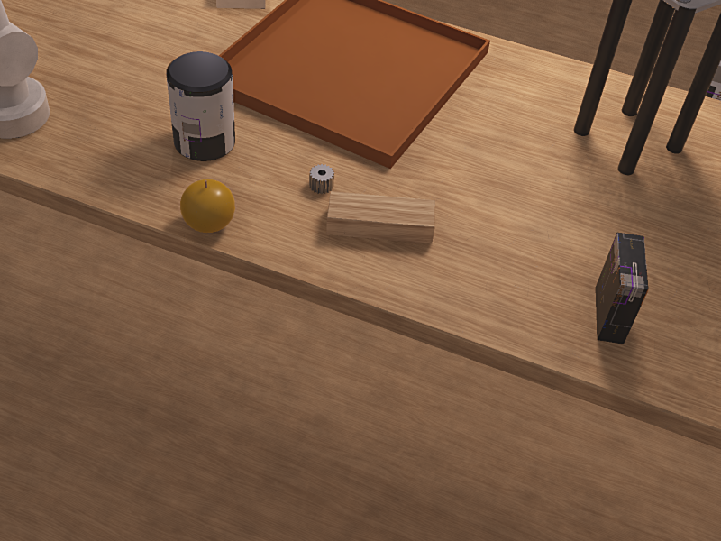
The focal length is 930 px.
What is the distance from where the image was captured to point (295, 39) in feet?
4.202

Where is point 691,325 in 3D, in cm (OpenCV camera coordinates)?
(35.4, 5.8, 99.0)

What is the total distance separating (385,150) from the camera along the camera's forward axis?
114.0 centimetres

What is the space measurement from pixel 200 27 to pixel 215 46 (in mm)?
49

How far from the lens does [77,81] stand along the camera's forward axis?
1.194 m

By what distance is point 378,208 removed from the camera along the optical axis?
1036 mm

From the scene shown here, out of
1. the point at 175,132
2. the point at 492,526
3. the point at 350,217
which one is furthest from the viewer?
the point at 492,526

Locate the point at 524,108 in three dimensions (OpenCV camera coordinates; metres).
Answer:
(0.215, -0.212, 1.217)

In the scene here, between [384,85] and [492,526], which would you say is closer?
[384,85]

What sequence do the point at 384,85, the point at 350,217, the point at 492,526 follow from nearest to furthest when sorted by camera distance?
the point at 350,217, the point at 384,85, the point at 492,526

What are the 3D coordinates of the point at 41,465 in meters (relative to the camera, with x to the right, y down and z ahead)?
(-0.637, 0.390, 1.854)

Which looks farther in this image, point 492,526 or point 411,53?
point 492,526

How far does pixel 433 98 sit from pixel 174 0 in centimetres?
41.4

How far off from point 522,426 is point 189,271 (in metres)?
0.856

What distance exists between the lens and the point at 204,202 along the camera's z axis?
993mm

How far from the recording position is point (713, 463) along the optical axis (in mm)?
1958

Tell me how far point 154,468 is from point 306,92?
3.203 feet

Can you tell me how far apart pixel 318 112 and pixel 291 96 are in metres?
0.047

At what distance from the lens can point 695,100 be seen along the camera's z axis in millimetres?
1114

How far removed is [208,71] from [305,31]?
0.288 meters

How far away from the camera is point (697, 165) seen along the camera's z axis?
1.163 m

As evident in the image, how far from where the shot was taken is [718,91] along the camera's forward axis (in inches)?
100.88

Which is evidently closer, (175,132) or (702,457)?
(175,132)
